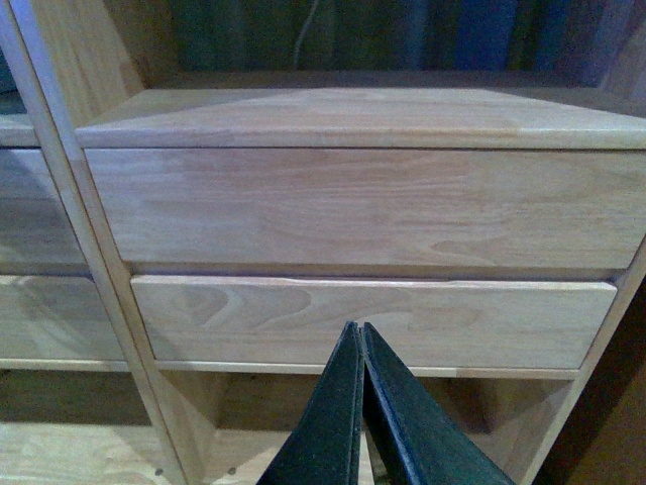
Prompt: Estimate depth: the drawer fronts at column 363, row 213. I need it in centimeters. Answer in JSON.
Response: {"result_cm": 40.3}

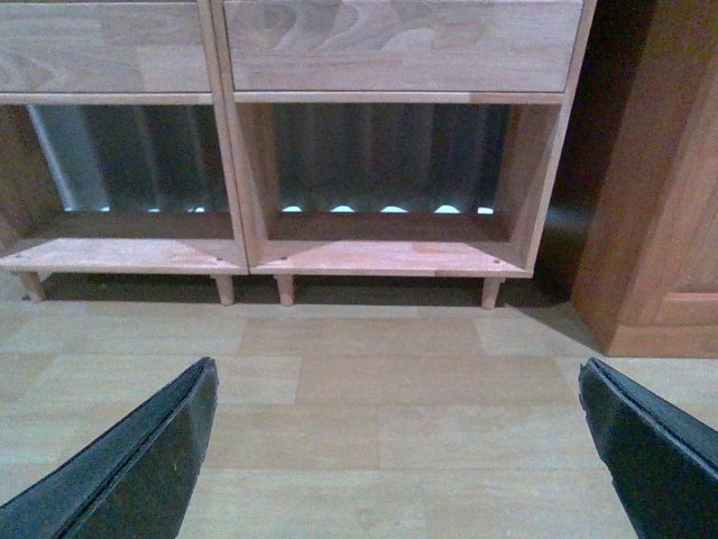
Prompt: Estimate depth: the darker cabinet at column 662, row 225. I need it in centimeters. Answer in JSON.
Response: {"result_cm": 73.7}

